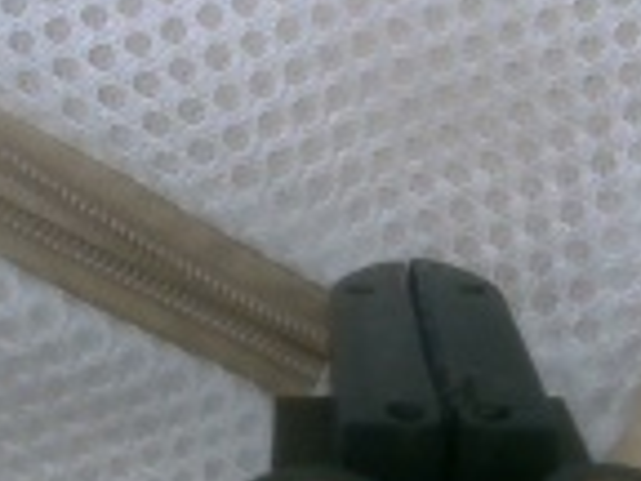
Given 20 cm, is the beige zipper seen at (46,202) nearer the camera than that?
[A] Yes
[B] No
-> A
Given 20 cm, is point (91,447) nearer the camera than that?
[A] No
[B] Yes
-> B
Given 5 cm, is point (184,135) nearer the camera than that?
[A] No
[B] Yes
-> A
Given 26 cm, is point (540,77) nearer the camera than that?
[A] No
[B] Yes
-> B
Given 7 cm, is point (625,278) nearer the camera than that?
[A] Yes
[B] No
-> B
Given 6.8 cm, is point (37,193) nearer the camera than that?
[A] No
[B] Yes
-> A
